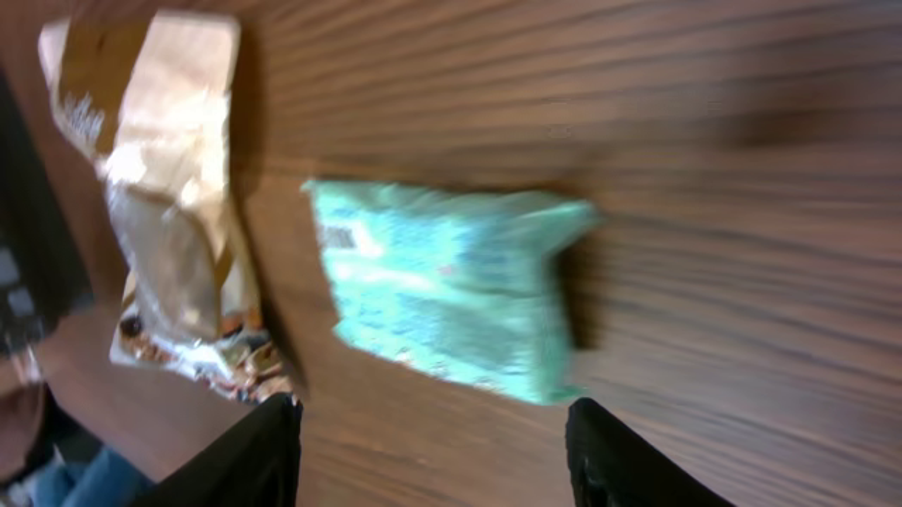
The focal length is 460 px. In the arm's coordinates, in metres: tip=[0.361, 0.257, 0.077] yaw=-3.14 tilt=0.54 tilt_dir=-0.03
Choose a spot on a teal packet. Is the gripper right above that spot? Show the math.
Teal packet: pixel (440, 255)
Going straight down, the gripper lands at: (541, 303)
Gap right in the image: about -0.036 m
Gap up in the image: about 0.007 m
Image right, in the arm's axes = (cos(yaw), sin(yaw)) = (cos(-3.14), sin(-3.14)) = (-1.000, -0.002)
Image up, in the arm's axes = (-sin(yaw), cos(yaw)) = (0.002, -1.000)
Move = gap right * image right + gap up * image up = -0.036 * (-1.000, -0.002) + 0.007 * (0.002, -1.000) = (0.036, -0.007) m
New position = tip + move = (0.361, 0.257) + (0.036, -0.007) = (0.397, 0.250) m
Length of the move = sqrt(0.036^2 + (-0.007)^2) = 0.037 m
Lined up (within 0.02 m)? 0.037 >= 0.02, so no
